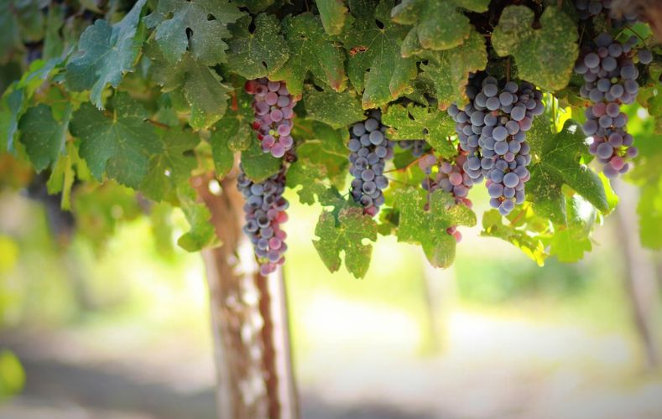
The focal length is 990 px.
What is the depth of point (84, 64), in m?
1.03
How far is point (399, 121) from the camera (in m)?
1.01
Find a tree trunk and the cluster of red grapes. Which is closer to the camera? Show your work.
Tree trunk: pixel (638, 273), depth ≈ 387.7 cm
Cluster of red grapes: pixel (498, 137), depth ≈ 91.7 cm
Depths: 91.7 < 387.7
Answer: cluster of red grapes
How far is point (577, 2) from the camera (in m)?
0.90
